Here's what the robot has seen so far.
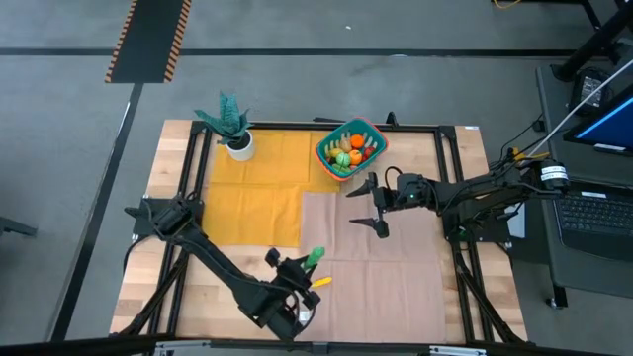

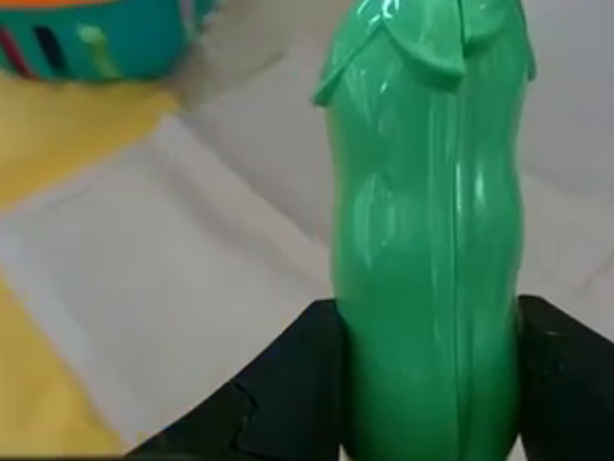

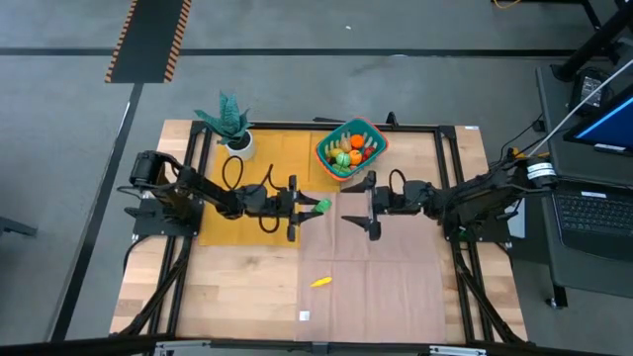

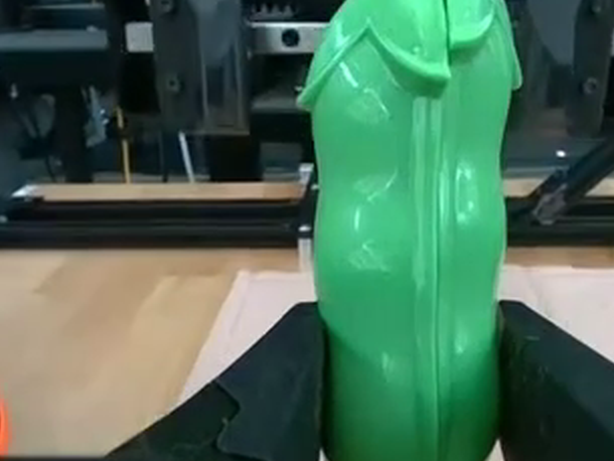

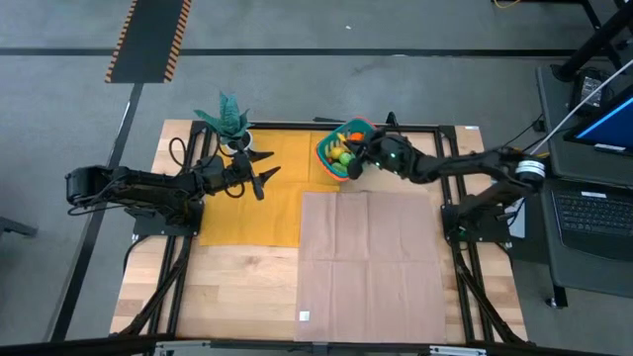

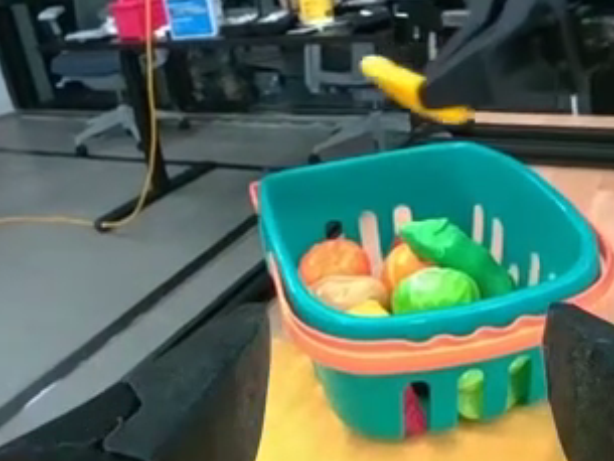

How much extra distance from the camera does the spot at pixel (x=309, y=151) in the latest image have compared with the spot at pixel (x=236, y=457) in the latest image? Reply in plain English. That's about 3142 millimeters.
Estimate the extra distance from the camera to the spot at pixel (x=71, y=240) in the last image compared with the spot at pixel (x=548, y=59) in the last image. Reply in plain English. I'd say 2413 millimeters.
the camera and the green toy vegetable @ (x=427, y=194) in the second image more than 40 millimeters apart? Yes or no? yes
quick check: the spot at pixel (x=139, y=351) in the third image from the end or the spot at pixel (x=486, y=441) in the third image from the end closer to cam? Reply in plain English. the spot at pixel (x=486, y=441) in the third image from the end
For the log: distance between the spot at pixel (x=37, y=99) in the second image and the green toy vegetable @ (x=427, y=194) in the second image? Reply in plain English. approx 371 millimeters
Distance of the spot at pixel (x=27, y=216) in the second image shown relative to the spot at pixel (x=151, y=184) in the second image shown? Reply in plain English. Just about 62 millimeters.
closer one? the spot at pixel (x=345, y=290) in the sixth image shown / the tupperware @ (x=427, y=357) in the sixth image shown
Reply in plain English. The tupperware @ (x=427, y=357) in the sixth image shown is nearer.
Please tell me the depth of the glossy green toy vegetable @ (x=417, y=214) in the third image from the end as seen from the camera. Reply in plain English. 88 millimeters from the camera.
